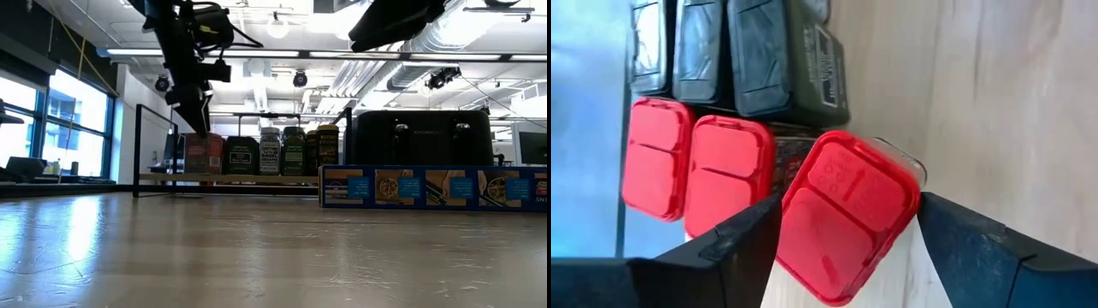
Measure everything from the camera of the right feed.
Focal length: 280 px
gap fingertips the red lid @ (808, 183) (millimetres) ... 20
